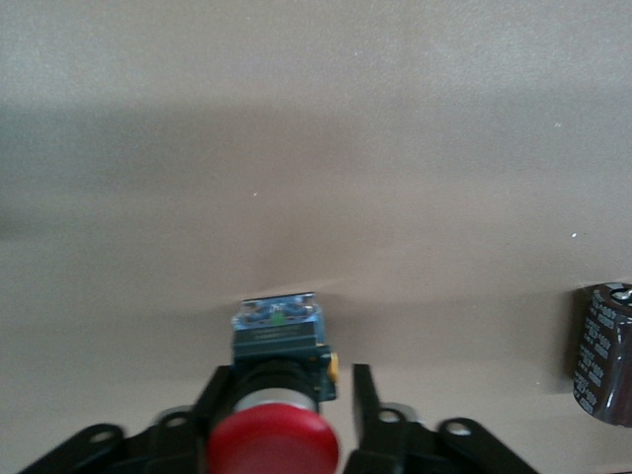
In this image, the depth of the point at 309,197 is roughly 159 millimeters.
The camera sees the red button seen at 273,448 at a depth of 107 millimeters.
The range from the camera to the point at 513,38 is 142 millimeters.
